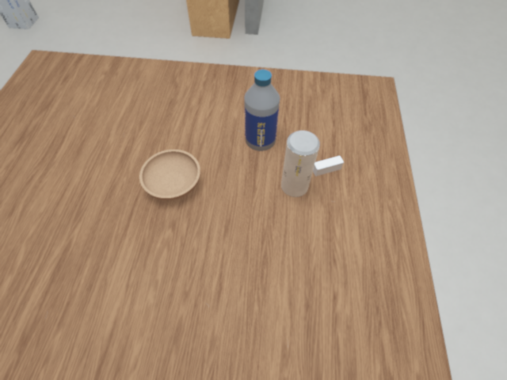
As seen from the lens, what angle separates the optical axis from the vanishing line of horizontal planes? approximately 57°
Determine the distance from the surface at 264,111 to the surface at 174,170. approximately 215mm
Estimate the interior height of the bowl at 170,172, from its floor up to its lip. approximately 30mm
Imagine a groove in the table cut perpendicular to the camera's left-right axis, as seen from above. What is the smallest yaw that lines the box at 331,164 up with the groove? approximately 71°
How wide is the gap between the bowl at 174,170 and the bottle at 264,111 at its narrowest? approximately 117mm
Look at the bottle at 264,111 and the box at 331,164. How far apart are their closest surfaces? approximately 99mm
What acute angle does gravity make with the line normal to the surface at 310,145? approximately 1°
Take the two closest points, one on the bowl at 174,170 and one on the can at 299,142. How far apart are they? approximately 155mm
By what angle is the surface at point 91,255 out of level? approximately 0°
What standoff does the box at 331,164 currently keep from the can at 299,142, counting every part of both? approximately 24mm
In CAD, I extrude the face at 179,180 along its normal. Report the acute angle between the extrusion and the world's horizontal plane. approximately 90°
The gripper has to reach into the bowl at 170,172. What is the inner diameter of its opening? approximately 104mm
